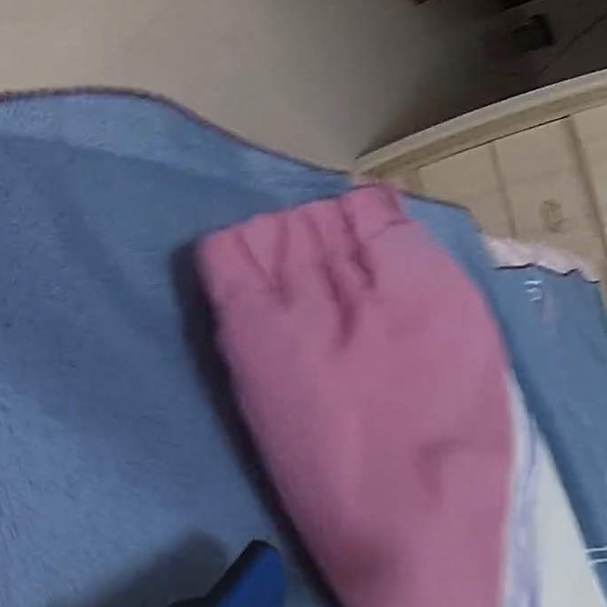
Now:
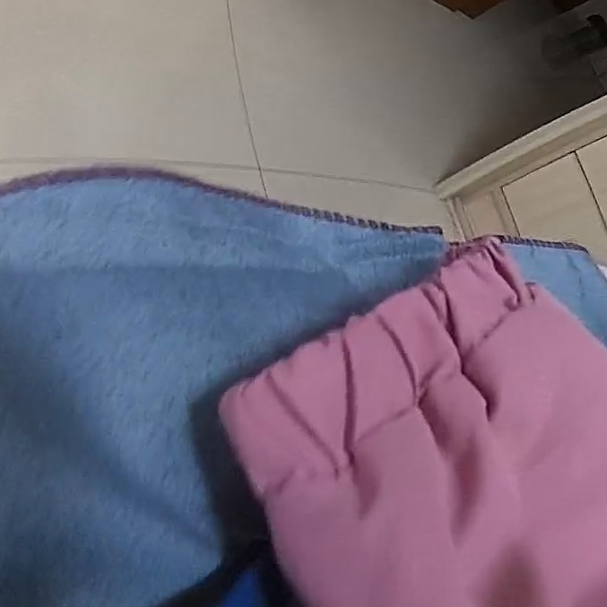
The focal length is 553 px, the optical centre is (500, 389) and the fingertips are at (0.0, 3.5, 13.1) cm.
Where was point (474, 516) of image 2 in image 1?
[349, 345]
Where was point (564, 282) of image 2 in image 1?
[443, 228]
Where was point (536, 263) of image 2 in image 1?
[424, 212]
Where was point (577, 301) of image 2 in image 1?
[453, 244]
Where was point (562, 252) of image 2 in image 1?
[448, 209]
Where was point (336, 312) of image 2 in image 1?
[274, 209]
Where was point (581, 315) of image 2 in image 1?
[452, 252]
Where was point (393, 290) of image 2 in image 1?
[315, 200]
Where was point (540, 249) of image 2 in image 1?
[429, 205]
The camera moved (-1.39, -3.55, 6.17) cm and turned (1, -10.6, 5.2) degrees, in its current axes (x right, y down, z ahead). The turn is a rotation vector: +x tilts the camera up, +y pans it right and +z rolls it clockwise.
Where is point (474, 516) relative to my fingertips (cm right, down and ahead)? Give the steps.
In image 1: (349, 345)
Lens distortion: small
With the camera's turn undone = (349, 345) rotated by (-1, 10.6, -5.2) degrees = (452, 365)
Shift in y = 365 - 516 = -151 px
Pixels from centre = 365 - 389 = -24 px
Depth = (focal length × move down - pixels from centre × move ahead) / shift = (553 × (-3.55) - (-24) × 6.17) / (-151) = (-1963.15 - (-148.08)) / (-151) = -1815.07 / (-151) = 12.0 cm
Right of the camera = (x - centre x) × depth / focal length = (474 - 500) × 12.0 / 553 = -0.6 cm
Down from the camera = (y - centre y) × depth / focal length = (516 - 389) × 12.0 / 553 = 2.8 cm
Offset = (right, down, depth) - fingertips = (-0.6, 2.8, 12.0) - (0.0, 3.5, 13.1) = (-0.6, -0.7, -1.1) cm
Between the fingers? yes
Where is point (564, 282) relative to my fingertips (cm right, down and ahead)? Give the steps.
In image 1: (443, 228)
Lens distortion: too large to triangulate
Depth by eye ≈ 24.7 cm
Right of the camera = (x - centre x) × depth / focal length = (564 - 500) × 24.7 / 553 = 2.9 cm
Down from the camera = (y - centre y) × depth / focal length = (282 - 389) × 24.7 / 553 = -4.8 cm
Offset = (right, down, depth) - fingertips = (2.9, -4.8, 24.7) - (0.0, 3.5, 13.1) = (2.9, -8.3, 11.6) cm
Between the fingers? no
